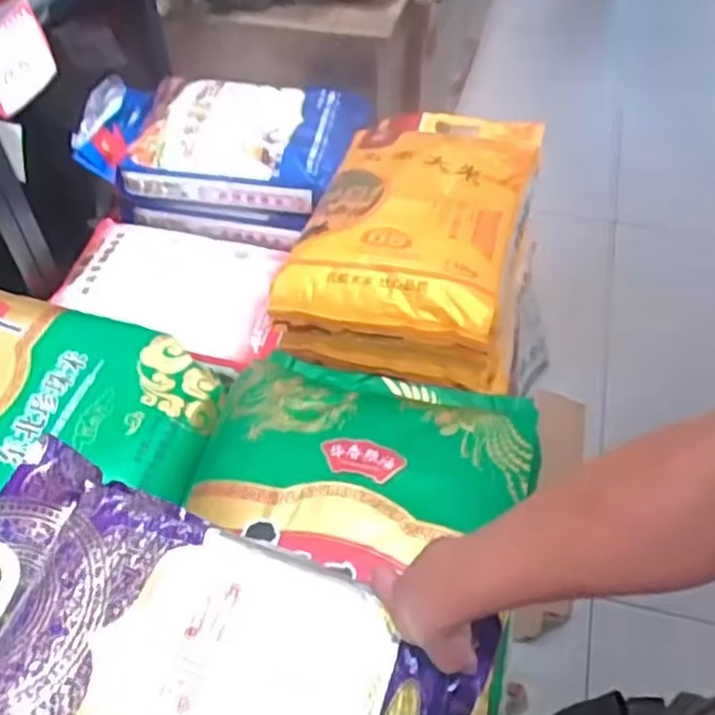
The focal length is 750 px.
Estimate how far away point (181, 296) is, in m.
1.201
